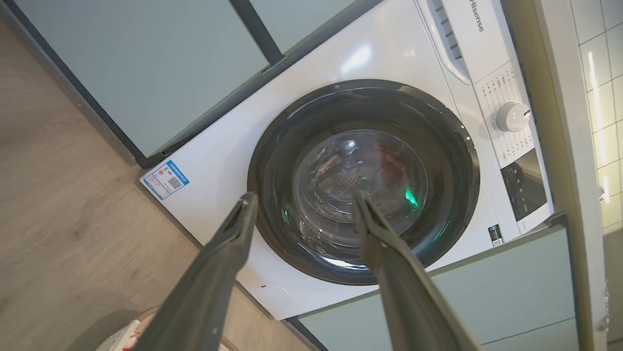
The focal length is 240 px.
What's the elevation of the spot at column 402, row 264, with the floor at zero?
Relative to the floor, the height of the spot at column 402, row 264 is 56.3 centimeters.

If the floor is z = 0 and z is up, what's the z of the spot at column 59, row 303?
The spot at column 59, row 303 is 0.0 centimeters above the floor.

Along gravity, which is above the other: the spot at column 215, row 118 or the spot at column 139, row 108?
Of the spot at column 215, row 118 and the spot at column 139, row 108, the spot at column 215, row 118 is higher.

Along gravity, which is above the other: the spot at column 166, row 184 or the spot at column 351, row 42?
Of the spot at column 166, row 184 and the spot at column 351, row 42, the spot at column 351, row 42 is higher.

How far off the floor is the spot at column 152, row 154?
Measured up from the floor, the spot at column 152, row 154 is at 10.8 centimeters.

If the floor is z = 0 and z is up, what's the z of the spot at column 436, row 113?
Relative to the floor, the height of the spot at column 436, row 113 is 68.5 centimeters.

